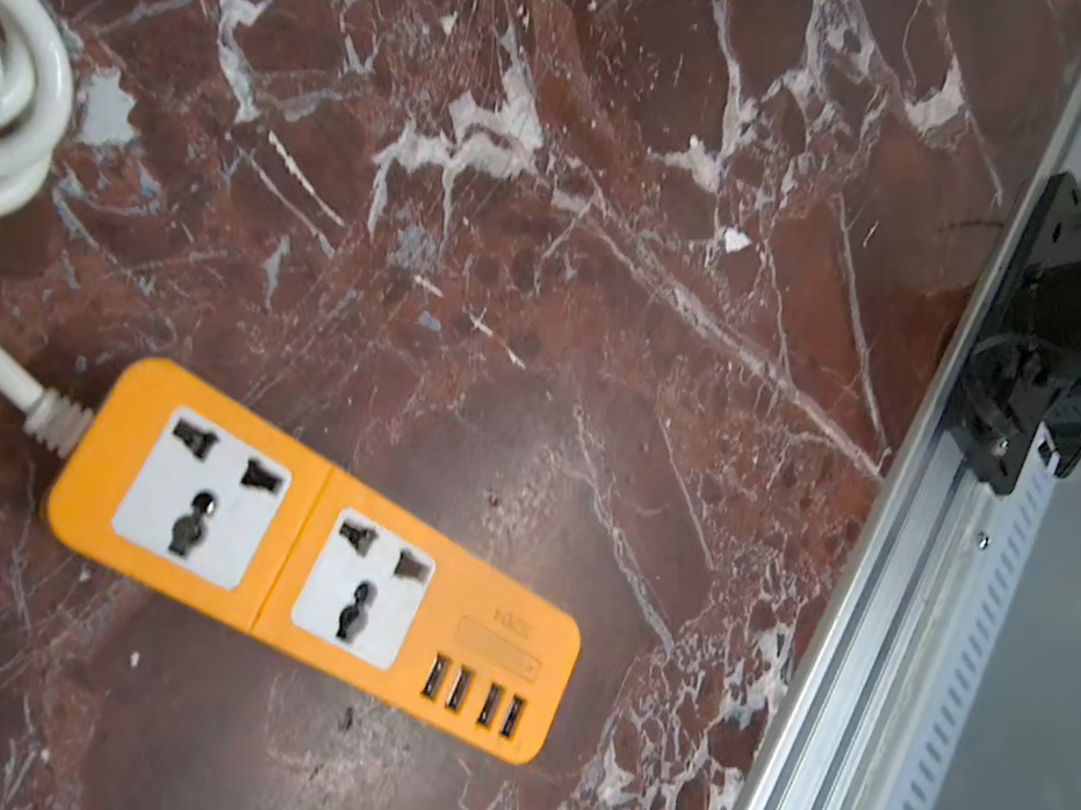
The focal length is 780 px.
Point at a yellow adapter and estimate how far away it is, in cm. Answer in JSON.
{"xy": [193, 496], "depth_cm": 19.9}
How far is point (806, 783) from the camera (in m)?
0.372
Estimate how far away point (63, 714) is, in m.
0.210
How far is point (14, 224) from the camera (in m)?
0.204
